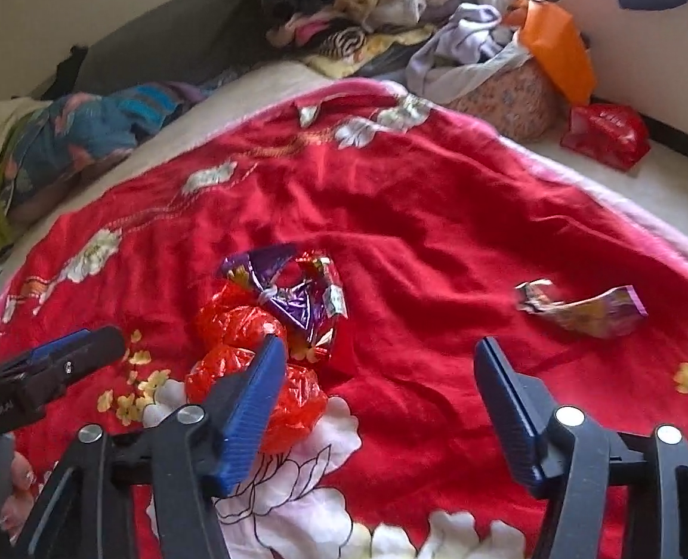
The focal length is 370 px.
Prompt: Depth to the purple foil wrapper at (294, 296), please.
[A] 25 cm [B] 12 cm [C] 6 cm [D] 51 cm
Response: [A]

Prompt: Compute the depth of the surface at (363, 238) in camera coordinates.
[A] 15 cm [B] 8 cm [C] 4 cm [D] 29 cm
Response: [D]

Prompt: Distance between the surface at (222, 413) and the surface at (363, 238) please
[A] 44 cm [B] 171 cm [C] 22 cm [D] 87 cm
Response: [C]

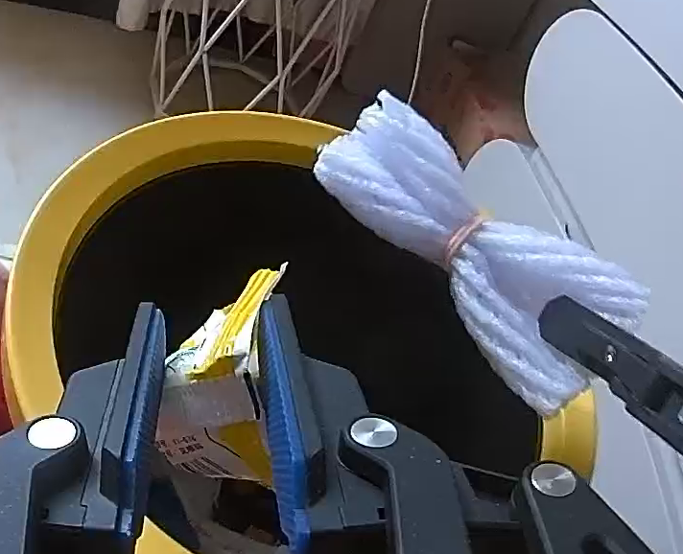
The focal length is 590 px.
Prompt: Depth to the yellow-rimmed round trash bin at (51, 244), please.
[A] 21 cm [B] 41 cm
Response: [A]

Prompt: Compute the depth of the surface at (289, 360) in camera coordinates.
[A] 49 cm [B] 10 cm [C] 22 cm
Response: [B]

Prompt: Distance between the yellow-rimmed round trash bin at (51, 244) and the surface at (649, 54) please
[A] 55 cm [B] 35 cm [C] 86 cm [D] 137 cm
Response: [A]

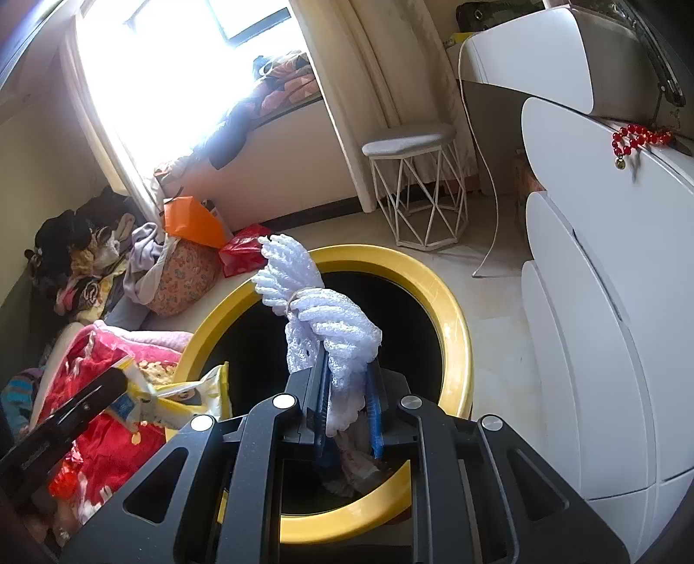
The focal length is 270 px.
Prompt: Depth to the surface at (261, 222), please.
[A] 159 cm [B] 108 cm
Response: [A]

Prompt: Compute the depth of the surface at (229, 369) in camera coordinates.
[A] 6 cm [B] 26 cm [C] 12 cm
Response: [B]

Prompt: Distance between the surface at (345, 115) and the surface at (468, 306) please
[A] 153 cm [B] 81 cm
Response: [B]

